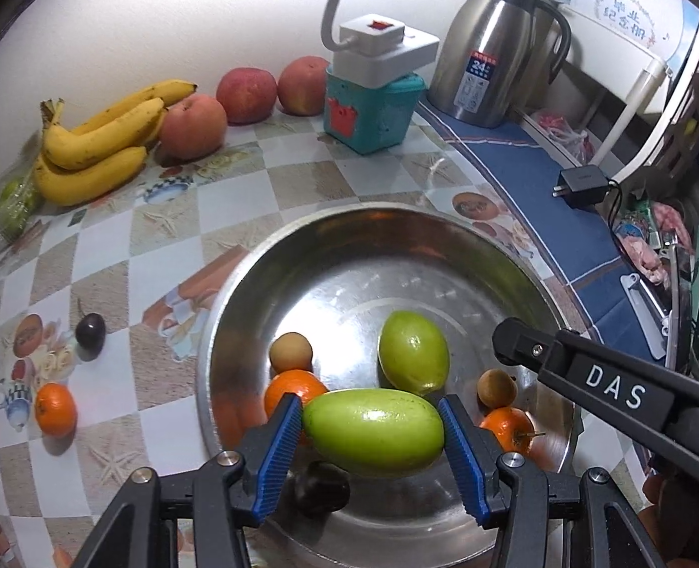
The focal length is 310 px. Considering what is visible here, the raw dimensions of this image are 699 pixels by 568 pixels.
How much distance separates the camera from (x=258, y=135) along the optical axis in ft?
1.007

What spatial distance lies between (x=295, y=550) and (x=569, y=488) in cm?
11.7

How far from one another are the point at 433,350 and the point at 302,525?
0.115m

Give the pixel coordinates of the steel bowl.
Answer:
(242, 286)

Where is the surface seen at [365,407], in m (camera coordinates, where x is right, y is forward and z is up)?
(0.005, 0.101, -0.043)

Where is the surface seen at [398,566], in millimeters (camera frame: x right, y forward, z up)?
(22, 100, -135)

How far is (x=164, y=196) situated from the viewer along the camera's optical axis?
242 mm

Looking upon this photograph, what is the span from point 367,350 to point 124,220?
24.6 centimetres

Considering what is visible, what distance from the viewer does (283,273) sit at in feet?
0.631

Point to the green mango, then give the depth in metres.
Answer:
[373,431], 0.095 metres

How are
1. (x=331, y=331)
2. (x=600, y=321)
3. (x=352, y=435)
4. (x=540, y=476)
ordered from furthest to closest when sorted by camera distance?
(x=600, y=321)
(x=331, y=331)
(x=352, y=435)
(x=540, y=476)

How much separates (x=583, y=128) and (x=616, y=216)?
16.90 inches

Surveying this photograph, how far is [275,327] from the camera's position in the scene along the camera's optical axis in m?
0.186

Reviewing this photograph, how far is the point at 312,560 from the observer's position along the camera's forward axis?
96mm

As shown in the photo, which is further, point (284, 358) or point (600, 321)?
point (600, 321)

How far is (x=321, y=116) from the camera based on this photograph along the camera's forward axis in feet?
1.124

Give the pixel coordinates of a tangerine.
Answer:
(55, 409)

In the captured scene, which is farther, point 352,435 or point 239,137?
point 239,137

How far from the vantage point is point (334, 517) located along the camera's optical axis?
130 millimetres

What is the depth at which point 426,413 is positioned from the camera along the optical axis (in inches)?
3.97

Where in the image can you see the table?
(171, 226)
